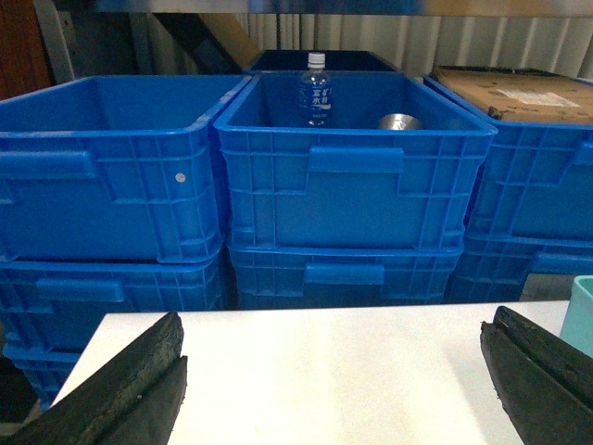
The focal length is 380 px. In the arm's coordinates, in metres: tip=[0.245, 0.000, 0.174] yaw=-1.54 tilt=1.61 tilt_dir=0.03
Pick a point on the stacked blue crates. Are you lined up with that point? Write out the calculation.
Stacked blue crates: pixel (352, 177)
Spot straight below the gripper: below the image
Gap right in the image ≈ 0.048 m
Gap up in the image ≈ 0.330 m
Image right, in the arm's axes = (cos(yaw), sin(yaw)) = (cos(-1.54), sin(-1.54)) = (0.031, -1.000)
Image up, in the arm's axes = (-sin(yaw), cos(yaw)) = (1.000, 0.031)
Move = gap right · image right + gap up · image up = 0.048 · (0.031, -1.000) + 0.330 · (1.000, 0.031) = (0.331, -0.038) m
New position = tip + move = (0.245, 0.000) + (0.331, -0.038) = (0.576, -0.038) m
Length of the move = √(0.331² + (-0.038)²) = 0.333 m
Lined up (within 0.02 m)? 0.333 ≥ 0.02, so no
